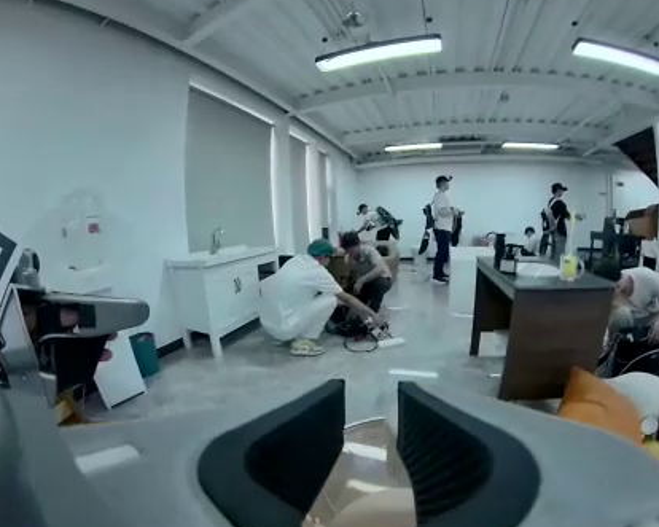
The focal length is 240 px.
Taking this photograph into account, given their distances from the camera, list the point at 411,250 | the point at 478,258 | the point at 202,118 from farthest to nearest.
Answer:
the point at 411,250
the point at 202,118
the point at 478,258

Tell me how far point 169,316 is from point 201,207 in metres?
1.09

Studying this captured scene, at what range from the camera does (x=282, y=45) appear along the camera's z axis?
197.8 cm

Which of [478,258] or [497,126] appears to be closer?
[478,258]

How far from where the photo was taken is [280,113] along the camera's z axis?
3.25m

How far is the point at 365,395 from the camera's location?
50.85 inches

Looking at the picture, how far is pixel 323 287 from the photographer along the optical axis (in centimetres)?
182.5

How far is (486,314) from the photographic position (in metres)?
1.42

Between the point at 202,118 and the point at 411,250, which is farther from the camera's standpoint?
the point at 411,250

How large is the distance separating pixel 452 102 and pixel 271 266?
3542 millimetres

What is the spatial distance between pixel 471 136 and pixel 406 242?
100.48 inches

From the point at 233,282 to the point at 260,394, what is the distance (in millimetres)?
986

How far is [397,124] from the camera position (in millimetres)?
4049

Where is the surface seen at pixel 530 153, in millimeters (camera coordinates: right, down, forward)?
(3816, -2181, 3418)

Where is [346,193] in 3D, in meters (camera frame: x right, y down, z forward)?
(0.334, -1.507, 5.058)

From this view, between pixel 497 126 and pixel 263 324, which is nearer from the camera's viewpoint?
pixel 263 324

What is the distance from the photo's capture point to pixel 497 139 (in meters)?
3.56

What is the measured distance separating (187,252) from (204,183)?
0.76 meters

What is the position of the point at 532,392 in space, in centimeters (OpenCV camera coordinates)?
(86.7, 58.4, 75.3)

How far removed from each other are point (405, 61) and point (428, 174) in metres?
2.54

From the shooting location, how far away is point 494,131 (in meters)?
3.36

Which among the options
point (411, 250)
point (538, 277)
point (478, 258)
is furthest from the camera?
point (411, 250)

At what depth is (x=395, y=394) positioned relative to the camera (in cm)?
126.4
